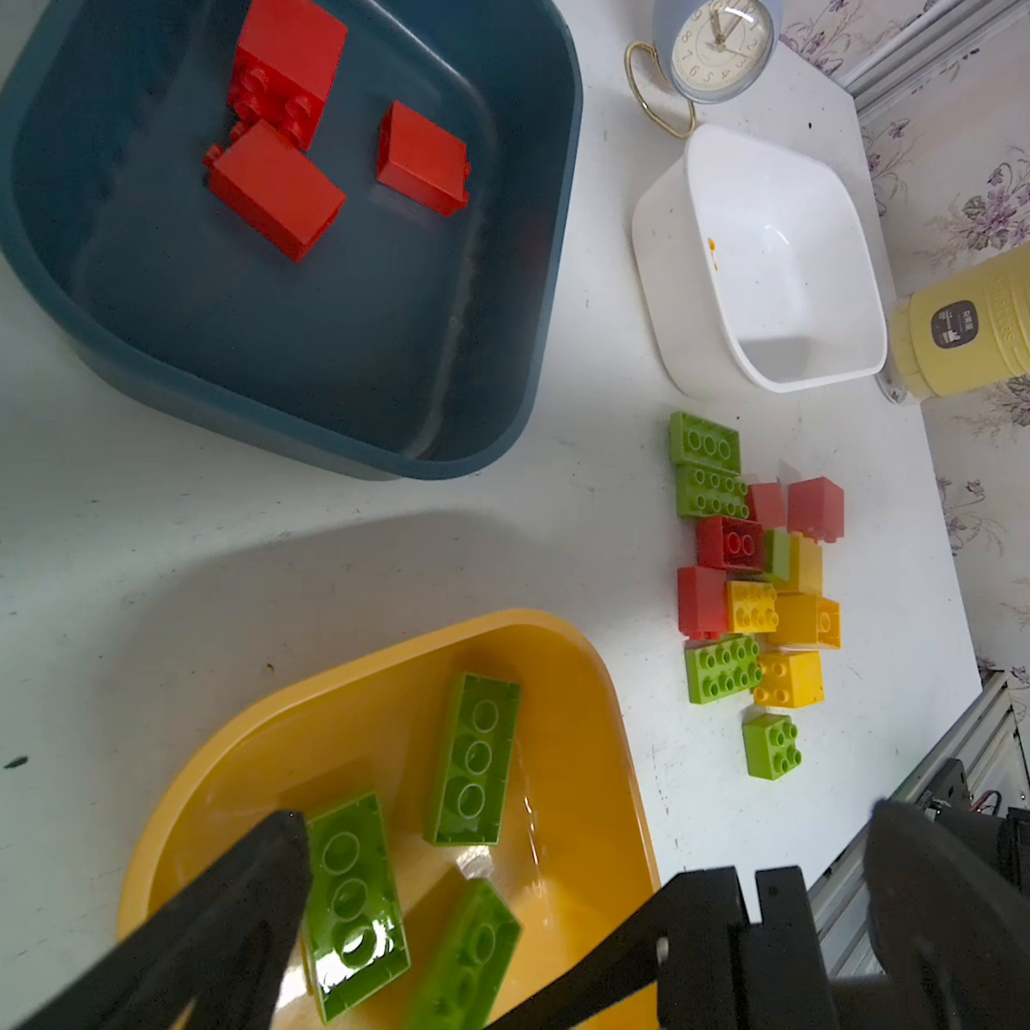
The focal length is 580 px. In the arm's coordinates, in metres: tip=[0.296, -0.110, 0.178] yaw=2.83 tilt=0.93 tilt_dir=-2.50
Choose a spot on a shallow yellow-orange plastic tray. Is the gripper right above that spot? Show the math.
Shallow yellow-orange plastic tray: at (339, 738)
Spot straight below the gripper: (317, 742)
Error right in the image ≈ 0.008 m
Error up in the image ≈ 0.001 m
Image right, in the arm's axes = (cos(yaw), sin(yaw)) = (cos(2.83), sin(2.83)) = (-0.952, 0.307)
Image up, in the arm's axes = (-sin(yaw), cos(yaw)) = (-0.307, -0.952)
Move = error right · image right + error up · image up = 0.008 · (-0.952, 0.307) + 0.001 · (-0.307, -0.952) = (-0.008, 0.002) m
Goal = tip + move = (0.296, -0.110) + (-0.008, 0.002) = (0.288, -0.108) m
Length of the move = √((-0.008)² + 0.002²) = 0.008 m
Lined up (within 0.02 m)? 0.008 < 0.02, so yes
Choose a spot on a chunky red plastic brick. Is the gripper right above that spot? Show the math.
Chunky red plastic brick: at (293, 37)
Spot straight below the gripper: (317, 742)
Error right in the image ≈ -0.045 m
Error up in the image ≈ 0.249 m
Image right, in the arm's axes = (cos(yaw), sin(yaw)) = (cos(2.83), sin(2.83)) = (-0.952, 0.307)
Image up, in the arm's axes = (-sin(yaw), cos(yaw)) = (-0.307, -0.952)
Move = error right · image right + error up · image up = -0.045 · (-0.952, 0.307) + 0.249 · (-0.307, -0.952) = (-0.034, -0.251) m
Goal = tip + move = (0.296, -0.110) + (-0.034, -0.251) = (0.262, -0.361) m
Length of the move = √((-0.034)² + (-0.251)²) = 0.253 m
Lined up (within 0.02 m)? 0.253 ≥ 0.02, so no
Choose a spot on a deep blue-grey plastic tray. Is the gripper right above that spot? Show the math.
Deep blue-grey plastic tray: at (361, 359)
Spot straight below the gripper: (317, 742)
Error right in the image ≈ 0.002 m
Error up in the image ≈ 0.150 m
Image right, in the arm's axes = (cos(yaw), sin(yaw)) = (cos(2.83), sin(2.83)) = (-0.952, 0.307)
Image up, in the arm's axes = (-sin(yaw), cos(yaw)) = (-0.307, -0.952)
Move = error right · image right + error up · image up = 0.002 · (-0.952, 0.307) + 0.150 · (-0.307, -0.952) = (-0.048, -0.142) m
Goal = tip + move = (0.296, -0.110) + (-0.048, -0.142) = (0.248, -0.252) m
Length of the move = √((-0.048)² + (-0.142)²) = 0.150 m
Lined up (within 0.02 m)? 0.150 ≥ 0.02, so no
